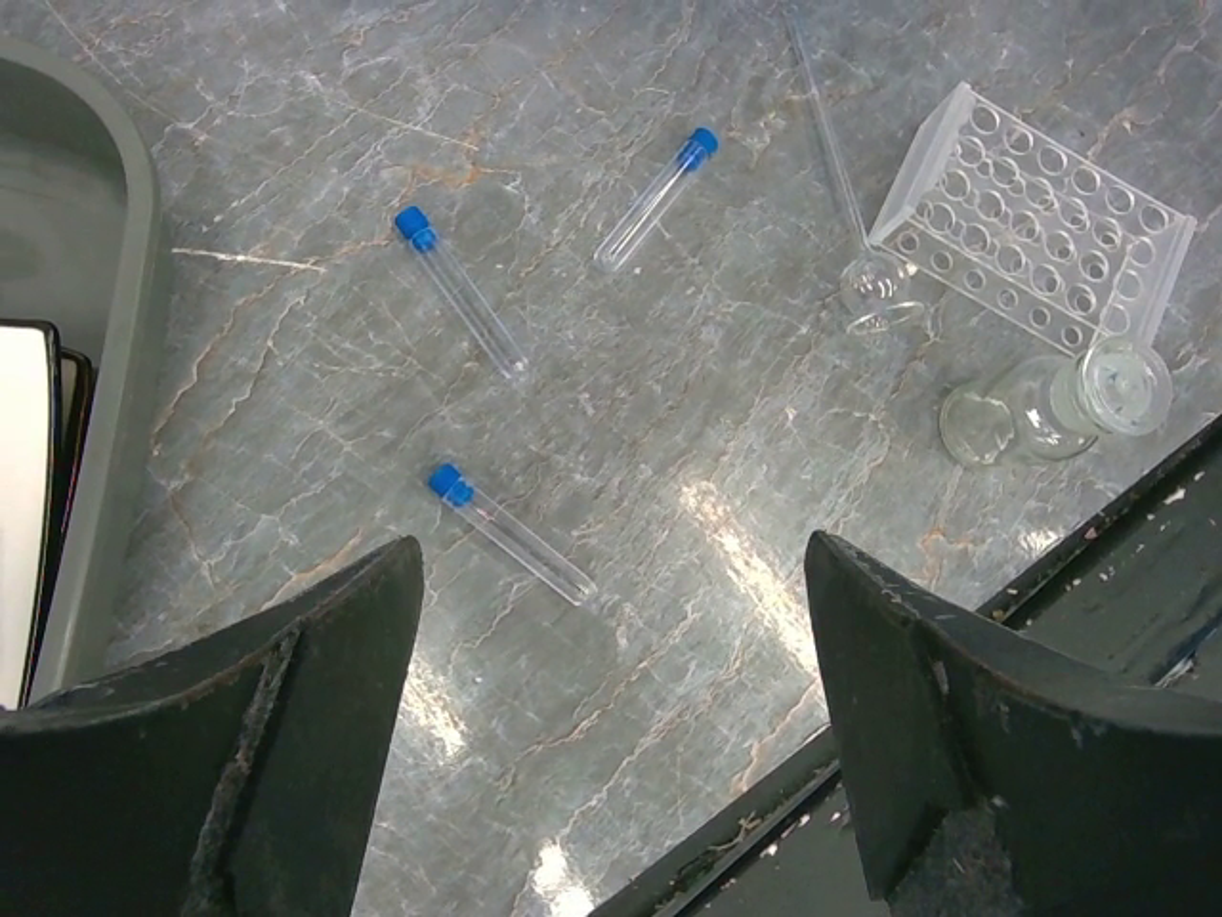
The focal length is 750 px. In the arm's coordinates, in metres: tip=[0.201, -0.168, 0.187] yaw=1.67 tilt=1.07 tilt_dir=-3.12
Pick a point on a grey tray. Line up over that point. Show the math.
Grey tray: at (83, 230)
Spot straight below the gripper: (566, 578)
Error right in the picture ≈ -0.204 m
Error up in the picture ≈ 0.144 m
Picture right, in the arm's axes = (cos(yaw), sin(yaw)) = (cos(1.67), sin(1.67)) = (-0.099, 0.995)
Picture up, in the arm's axes = (-sin(yaw), cos(yaw)) = (-0.995, -0.099)
Move = error right × picture right + error up × picture up = -0.204 × (-0.099, 0.995) + 0.144 × (-0.995, -0.099) = (-0.123, -0.217) m
Target = tip + move = (0.201, -0.168) + (-0.123, -0.217) = (0.078, -0.385) m
Length of the move = √((-0.123)² + (-0.217)²) = 0.249 m
Lined up before moving (within 0.02 m)? 0.249 ≥ 0.02, so no
